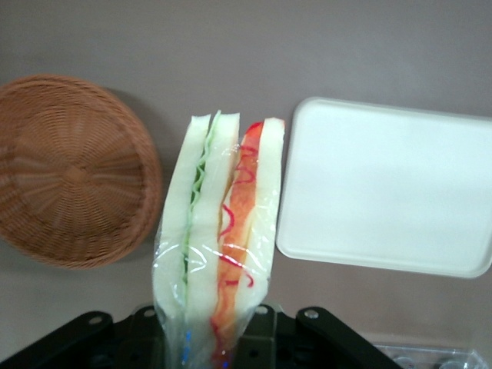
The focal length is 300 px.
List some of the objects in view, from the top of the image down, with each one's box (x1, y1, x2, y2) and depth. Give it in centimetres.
brown wicker basket: [0, 75, 162, 269]; 48.0 cm
white tray: [277, 98, 492, 278]; 49.1 cm

